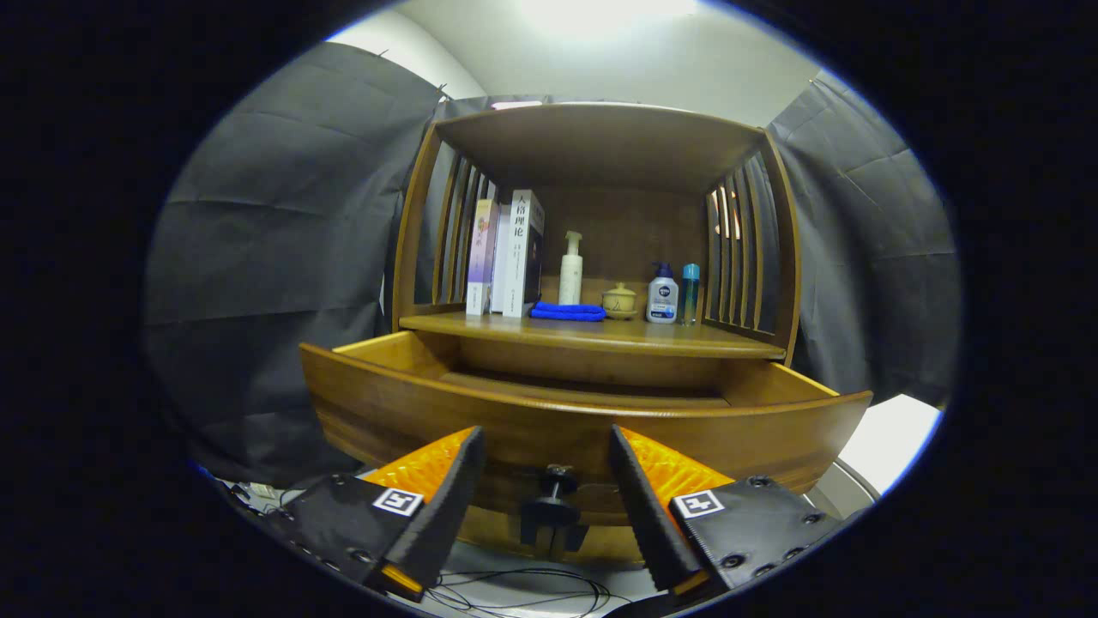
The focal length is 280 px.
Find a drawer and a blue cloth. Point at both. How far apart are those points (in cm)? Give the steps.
Drawer: pixel (409, 384), depth: about 17.0 cm
Blue cloth: pixel (551, 312), depth: about 50.2 cm
Offset across the image: about 11.4 cm
Depth offset = 50.2 - 17.0 = 33.2 cm
Total distance = sqrt(offset across the image^2 + depth offset^2) = sqrt(11.4^2 + 33.2^2) = 35.1 cm
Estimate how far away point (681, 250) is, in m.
0.610
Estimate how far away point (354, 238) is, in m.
0.752
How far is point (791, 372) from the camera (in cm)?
24.2
